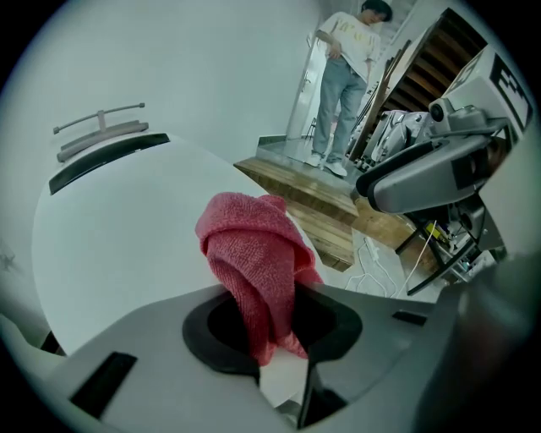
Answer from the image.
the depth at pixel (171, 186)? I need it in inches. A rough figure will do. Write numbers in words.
Seven inches.

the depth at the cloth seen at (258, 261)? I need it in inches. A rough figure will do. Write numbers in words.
Three inches.

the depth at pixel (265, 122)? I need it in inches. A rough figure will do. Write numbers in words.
Forty-four inches.

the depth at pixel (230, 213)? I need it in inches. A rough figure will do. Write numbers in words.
Three inches.

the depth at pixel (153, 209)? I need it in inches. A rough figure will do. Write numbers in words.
Five inches.

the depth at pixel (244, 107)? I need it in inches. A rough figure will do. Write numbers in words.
Thirty inches.

